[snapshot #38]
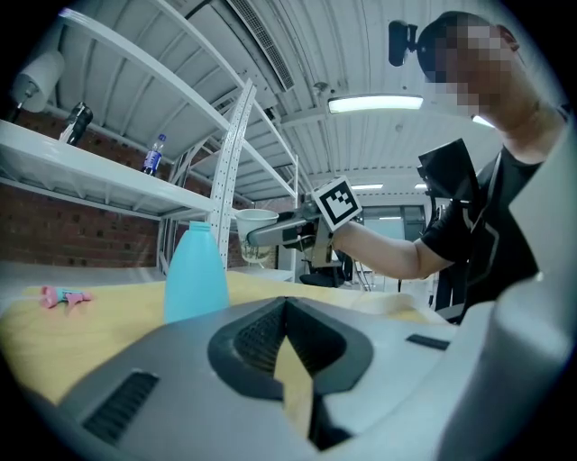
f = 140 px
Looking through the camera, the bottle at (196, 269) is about 0.13 meters away.
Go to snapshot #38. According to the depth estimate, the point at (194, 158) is 0.99 meters from the camera.
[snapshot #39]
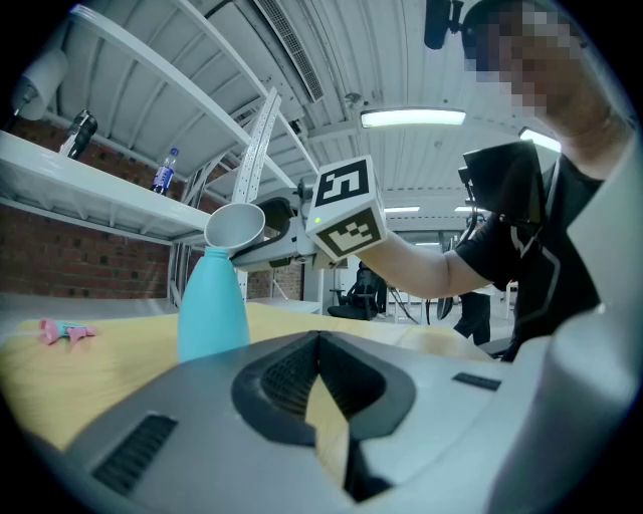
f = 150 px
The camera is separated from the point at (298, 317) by 0.40 meters.
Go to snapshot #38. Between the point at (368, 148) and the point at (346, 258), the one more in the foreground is the point at (346, 258).
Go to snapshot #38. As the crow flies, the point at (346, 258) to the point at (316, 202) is 1.74 meters.
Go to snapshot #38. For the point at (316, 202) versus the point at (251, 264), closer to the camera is the point at (316, 202).
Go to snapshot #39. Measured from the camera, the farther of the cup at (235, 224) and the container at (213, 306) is the cup.
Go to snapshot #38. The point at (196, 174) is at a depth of 0.96 meters.
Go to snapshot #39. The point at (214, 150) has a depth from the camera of 0.57 meters.
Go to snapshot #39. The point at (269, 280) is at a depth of 1.64 meters.
